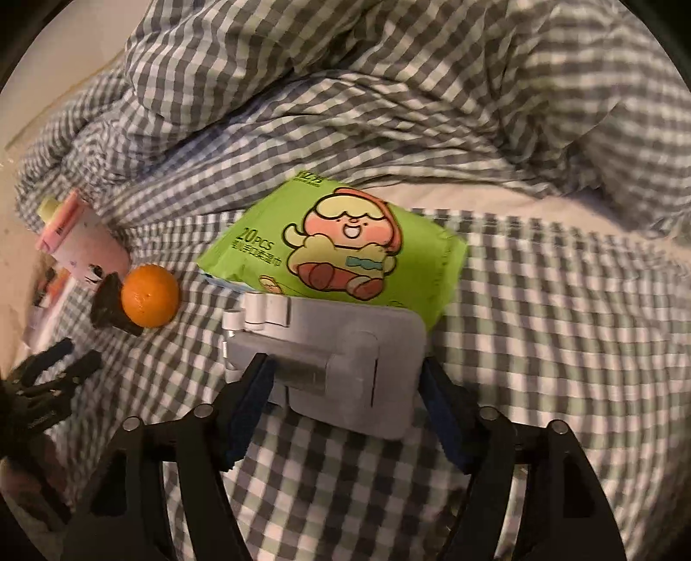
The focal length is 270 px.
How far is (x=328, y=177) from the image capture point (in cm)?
23.1

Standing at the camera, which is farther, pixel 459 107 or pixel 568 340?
pixel 459 107

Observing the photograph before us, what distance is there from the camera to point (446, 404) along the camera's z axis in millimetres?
79

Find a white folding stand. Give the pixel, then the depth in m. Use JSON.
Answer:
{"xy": [346, 367], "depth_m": 0.113}

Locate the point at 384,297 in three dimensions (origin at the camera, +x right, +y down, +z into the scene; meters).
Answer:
(0.019, 0.004, 0.128)

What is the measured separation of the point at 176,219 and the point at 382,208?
24.7 centimetres

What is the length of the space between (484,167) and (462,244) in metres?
0.10

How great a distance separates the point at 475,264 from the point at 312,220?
108mm

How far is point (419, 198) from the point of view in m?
0.21

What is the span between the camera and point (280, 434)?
12.9 centimetres

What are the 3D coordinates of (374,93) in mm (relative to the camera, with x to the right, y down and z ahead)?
(23, -157, 171)

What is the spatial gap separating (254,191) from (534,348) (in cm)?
25.8

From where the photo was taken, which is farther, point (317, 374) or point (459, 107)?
point (459, 107)

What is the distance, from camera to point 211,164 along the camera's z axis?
22.1 centimetres

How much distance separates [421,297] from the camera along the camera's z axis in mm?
133

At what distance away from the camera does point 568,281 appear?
13.3cm

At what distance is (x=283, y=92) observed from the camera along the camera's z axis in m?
0.18
